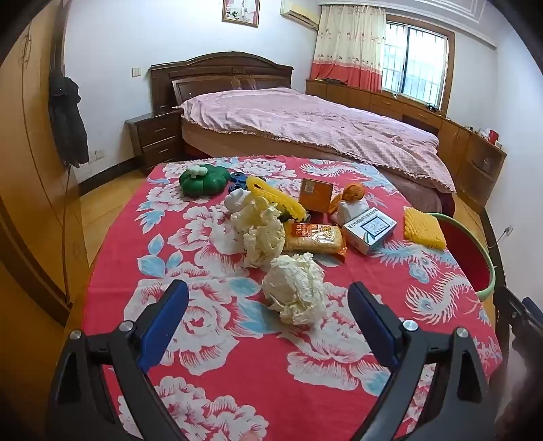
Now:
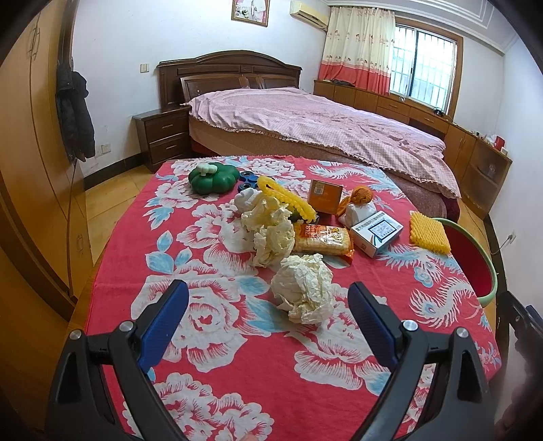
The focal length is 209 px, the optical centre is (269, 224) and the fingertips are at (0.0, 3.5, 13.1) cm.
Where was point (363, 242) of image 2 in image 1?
[356, 239]
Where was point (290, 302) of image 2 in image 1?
[281, 302]
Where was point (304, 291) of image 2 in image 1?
[295, 291]
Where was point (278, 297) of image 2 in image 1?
[269, 298]
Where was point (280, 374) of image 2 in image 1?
[273, 375]
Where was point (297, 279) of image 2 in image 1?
[287, 279]
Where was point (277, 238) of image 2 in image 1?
[267, 238]
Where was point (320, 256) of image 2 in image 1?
[310, 255]
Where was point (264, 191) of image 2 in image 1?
[253, 191]
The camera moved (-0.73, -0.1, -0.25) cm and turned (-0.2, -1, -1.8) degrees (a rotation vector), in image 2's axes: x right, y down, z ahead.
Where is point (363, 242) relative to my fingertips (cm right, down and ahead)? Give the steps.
Match in image 1: (356, 239)
Lens distortion: small
With the camera's turn undone = (356, 239) rotated by (0.2, 1, 1.8) degrees = (360, 241)
Disparity in x = 360 − 363 = -3 px, too small to triangulate
Depth by eye ≈ 25.7 cm
Right of the camera ≈ 12.5 cm
Down from the camera ≈ 2.3 cm
From the fingertips = (right, down, depth) − fingertips = (12.5, 2.3, 25.7) − (0.0, 3.5, 13.1) = (12.5, -1.2, 12.6) cm
Between the fingers? no
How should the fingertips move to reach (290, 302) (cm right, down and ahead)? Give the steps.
Match in image 1: (281, 302)
Lens distortion: small
With the camera's turn undone = (281, 302) rotated by (0.2, 1, 1.8) degrees = (282, 302)
Disparity in x = 282 − 290 = -8 px, too small to triangulate
Depth by eye ≈ 18.5 cm
Right of the camera ≈ 2.0 cm
Down from the camera ≈ 7.2 cm
From the fingertips = (right, down, depth) − fingertips = (2.0, 7.2, 18.5) − (0.0, 3.5, 13.1) = (2.0, 3.7, 5.4) cm
Between the fingers? no
